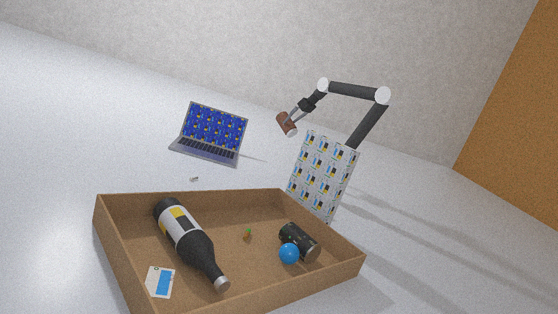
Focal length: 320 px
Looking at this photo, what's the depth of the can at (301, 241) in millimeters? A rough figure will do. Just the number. 883
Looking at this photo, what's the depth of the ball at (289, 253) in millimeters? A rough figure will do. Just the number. 827
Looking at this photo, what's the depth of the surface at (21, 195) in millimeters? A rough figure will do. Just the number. 768
